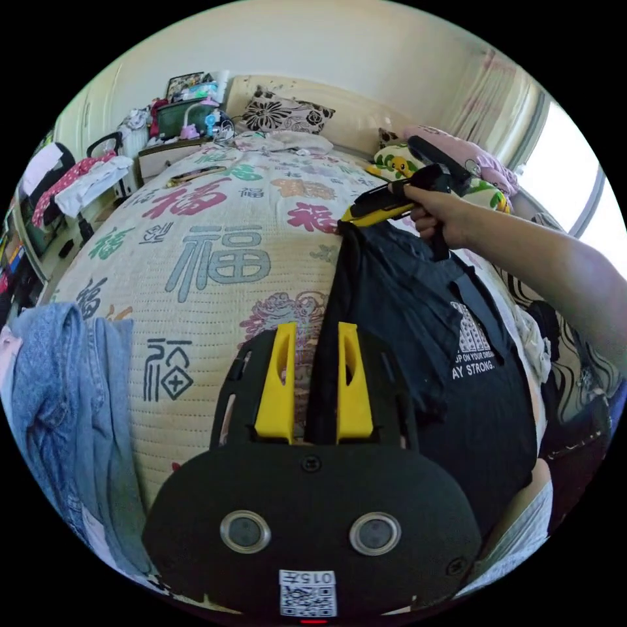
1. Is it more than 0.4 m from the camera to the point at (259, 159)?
Yep
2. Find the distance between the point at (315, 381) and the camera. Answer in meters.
Roughly 0.226 m
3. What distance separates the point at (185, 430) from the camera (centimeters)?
Roughly 15.7 cm
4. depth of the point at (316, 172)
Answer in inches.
Roughly 29.1 in
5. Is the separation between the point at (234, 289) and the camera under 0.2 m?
Nope
